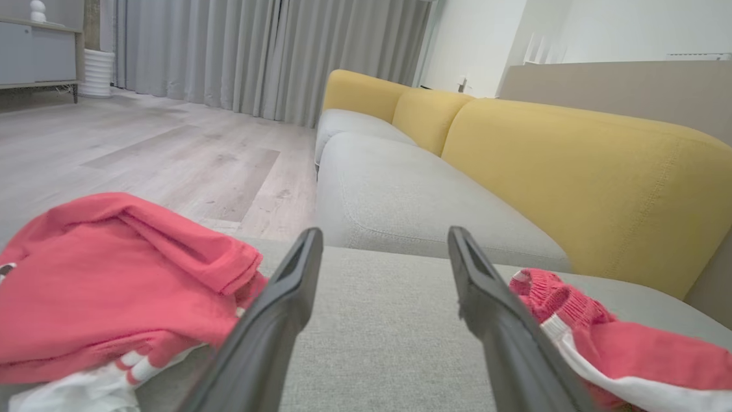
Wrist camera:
Estimate the distance from the camera to the spot at (222, 23). Roughly is fine.

~10 feet.

depth of the spot at (304, 41)
Roughly is fine.

~11 feet.

Tell me if the backrest at pixel (584, 171) is nearer to the camera than 1 foot.

No.

Which is the more distant of the spot at (303, 175) and the spot at (431, 238)?

The spot at (303, 175).

depth of the spot at (171, 119)
Roughly is fine.

~8 feet.

Estimate the distance from the camera to the spot at (328, 11). Roughly is fine.

~10 feet.

How far is the backrest at pixel (584, 171) away from the spot at (304, 41)? Roughly is fine.

~10 feet.

